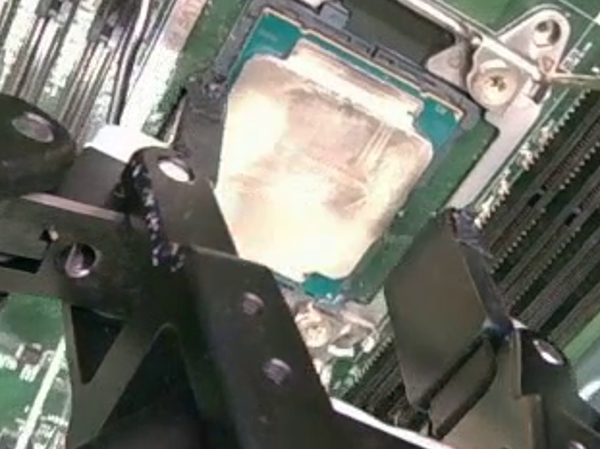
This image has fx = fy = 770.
**Tell me: pixel <274, 97> or pixel <494, 357>, which is nearer the camera?**
pixel <494, 357>

**Tell me: pixel <33, 424> or pixel <367, 162>, which is nearer the camera?**
pixel <367, 162>

**Tell me: pixel <377, 438> or pixel <436, 153>, which is nearer the camera?**
pixel <377, 438>

**Check whether the distance from the camera to pixel <31, 187> is below 4.1 centimetres.**
nope

**Please estimate how far pixel <31, 187> lies from pixel <33, 424>. Spell it out.**
twelve centimetres

